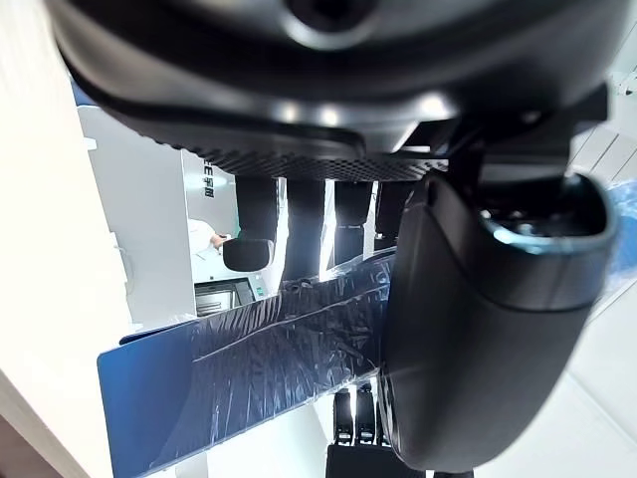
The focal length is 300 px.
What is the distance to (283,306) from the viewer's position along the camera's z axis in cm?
10.3

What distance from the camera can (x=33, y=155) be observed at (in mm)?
225

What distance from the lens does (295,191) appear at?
122 millimetres

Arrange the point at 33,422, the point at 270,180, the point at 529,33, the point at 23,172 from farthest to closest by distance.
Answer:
the point at 23,172, the point at 33,422, the point at 270,180, the point at 529,33

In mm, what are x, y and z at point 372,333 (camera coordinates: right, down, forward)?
(14, 26, 98)

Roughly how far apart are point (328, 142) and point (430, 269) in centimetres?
2.9

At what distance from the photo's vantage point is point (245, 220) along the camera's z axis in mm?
123

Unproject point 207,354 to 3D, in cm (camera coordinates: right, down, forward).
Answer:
(-3.9, 3.2, 9.5)

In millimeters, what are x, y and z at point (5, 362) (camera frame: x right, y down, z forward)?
(-173, 58, 154)

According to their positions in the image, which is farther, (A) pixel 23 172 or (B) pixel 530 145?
(A) pixel 23 172

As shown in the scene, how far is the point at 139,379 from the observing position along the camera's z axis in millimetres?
89

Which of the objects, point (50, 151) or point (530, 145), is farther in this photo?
point (50, 151)

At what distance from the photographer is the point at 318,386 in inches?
3.66

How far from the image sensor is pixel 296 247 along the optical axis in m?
0.13

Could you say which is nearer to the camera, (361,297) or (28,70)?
(361,297)

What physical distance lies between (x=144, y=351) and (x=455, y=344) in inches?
3.57

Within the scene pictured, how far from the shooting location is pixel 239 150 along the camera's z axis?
2.46 inches

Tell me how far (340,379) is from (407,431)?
3.0 cm

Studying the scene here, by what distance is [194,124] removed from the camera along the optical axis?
0.05m

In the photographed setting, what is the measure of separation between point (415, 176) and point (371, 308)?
0.05 meters

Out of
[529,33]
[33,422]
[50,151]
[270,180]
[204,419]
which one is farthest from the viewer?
[50,151]

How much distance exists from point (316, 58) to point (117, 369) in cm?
10.0

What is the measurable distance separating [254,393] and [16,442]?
0.18 meters
